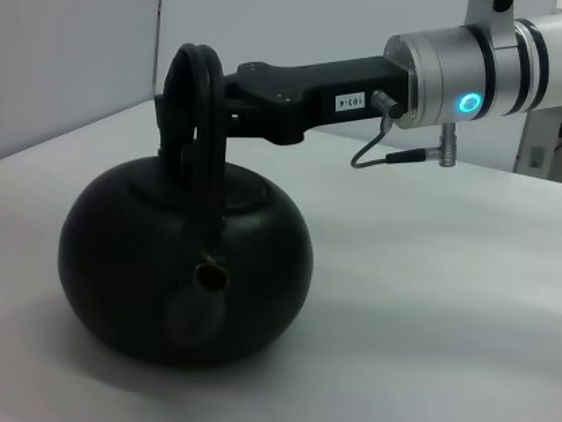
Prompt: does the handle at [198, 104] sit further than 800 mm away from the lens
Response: no

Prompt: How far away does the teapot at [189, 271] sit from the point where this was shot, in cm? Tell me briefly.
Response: Looking through the camera, the teapot at [189, 271] is about 37.6 cm away.

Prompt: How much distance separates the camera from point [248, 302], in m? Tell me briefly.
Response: The z-distance from the camera to point [248, 302] is 0.389 m.

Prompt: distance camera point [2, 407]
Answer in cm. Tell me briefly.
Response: Relative to the camera, point [2, 407] sits at a depth of 37.4 cm.

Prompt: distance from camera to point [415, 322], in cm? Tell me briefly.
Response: The depth of point [415, 322] is 49.8 cm.

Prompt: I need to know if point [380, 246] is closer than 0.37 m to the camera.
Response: no

